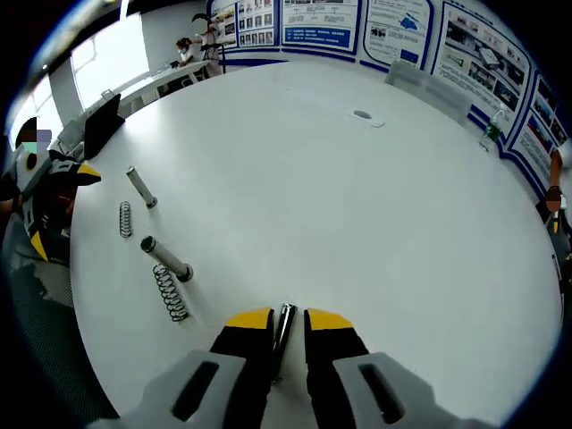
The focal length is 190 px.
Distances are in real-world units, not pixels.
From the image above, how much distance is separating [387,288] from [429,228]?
0.319 ft

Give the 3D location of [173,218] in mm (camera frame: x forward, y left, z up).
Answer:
(174, 124, 2)

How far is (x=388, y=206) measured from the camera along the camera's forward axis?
0.618 ft

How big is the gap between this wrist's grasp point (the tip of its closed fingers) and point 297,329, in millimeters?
18

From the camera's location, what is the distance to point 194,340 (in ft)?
0.361

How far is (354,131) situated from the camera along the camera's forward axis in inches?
10.98

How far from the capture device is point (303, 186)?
0.201m

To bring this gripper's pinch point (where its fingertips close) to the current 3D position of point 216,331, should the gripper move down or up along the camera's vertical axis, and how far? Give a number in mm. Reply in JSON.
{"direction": "down", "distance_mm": 21}

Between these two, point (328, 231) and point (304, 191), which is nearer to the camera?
point (328, 231)

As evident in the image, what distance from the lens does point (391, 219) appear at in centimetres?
17.8

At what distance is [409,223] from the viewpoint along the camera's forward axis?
0.176 m

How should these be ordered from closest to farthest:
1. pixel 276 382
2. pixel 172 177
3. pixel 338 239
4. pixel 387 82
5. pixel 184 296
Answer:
pixel 276 382 < pixel 184 296 < pixel 338 239 < pixel 172 177 < pixel 387 82

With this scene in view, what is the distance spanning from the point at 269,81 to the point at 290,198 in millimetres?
495

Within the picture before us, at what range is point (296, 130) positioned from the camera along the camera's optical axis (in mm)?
272

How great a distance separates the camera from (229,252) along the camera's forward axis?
0.509 feet

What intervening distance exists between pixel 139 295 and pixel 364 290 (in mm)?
202

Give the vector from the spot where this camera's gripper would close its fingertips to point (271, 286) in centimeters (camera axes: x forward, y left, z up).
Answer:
(1.4, 1.8, 1.1)

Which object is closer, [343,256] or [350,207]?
[343,256]

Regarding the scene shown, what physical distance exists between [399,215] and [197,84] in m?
0.795

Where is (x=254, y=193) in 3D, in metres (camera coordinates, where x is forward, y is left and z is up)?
(0.193, 0.037, 0.028)

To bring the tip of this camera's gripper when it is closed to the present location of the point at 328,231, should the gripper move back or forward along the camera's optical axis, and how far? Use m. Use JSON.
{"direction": "forward", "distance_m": 0.043}

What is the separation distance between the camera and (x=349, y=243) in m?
0.162

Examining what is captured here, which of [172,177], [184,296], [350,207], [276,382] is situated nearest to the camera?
[276,382]

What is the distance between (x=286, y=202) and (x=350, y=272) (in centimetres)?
9.1

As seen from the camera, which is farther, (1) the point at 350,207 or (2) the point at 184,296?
(1) the point at 350,207

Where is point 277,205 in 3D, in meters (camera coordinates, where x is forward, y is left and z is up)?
(0.185, 0.012, 0.015)

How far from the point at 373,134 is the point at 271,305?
0.999ft
